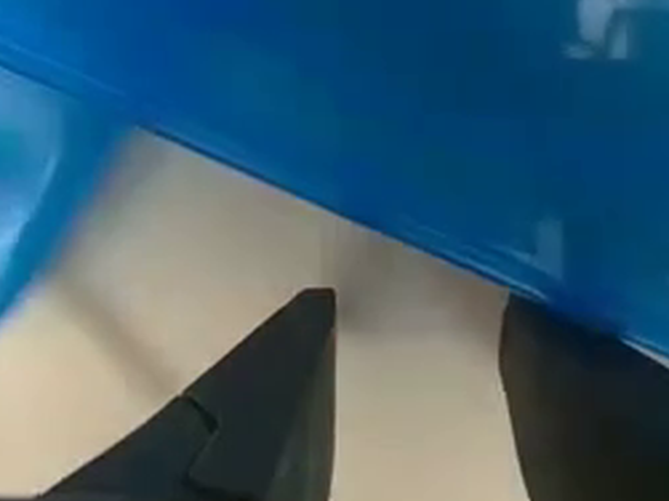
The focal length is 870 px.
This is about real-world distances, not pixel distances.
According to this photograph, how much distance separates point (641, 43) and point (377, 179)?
1.16 inches

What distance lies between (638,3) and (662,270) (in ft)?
0.091

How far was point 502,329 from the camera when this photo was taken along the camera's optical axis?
0.108 m

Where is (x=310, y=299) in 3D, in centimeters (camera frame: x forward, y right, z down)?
(10.2, -0.3, 0.6)

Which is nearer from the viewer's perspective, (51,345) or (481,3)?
(481,3)

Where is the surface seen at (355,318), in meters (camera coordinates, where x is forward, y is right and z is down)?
(0.115, 0.003, 0.009)

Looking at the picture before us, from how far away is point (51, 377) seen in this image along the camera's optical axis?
12.5 centimetres

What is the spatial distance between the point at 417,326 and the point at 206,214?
31 millimetres

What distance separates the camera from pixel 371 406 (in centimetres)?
12.0

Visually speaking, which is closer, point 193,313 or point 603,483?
point 603,483

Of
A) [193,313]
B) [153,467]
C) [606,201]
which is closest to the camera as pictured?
[153,467]

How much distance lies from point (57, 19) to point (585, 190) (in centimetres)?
5.7

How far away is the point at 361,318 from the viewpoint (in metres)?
0.115

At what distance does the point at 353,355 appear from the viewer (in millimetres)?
117

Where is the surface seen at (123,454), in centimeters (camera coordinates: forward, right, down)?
(6.7, -1.6, 1.5)

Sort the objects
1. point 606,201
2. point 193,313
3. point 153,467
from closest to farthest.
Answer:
point 153,467 → point 606,201 → point 193,313

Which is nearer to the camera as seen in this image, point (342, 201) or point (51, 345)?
point (342, 201)

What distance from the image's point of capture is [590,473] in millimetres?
80

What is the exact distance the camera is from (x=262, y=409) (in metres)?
0.074

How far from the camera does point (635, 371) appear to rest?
3.23 inches

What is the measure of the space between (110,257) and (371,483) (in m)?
0.048

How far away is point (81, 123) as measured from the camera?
0.100 m
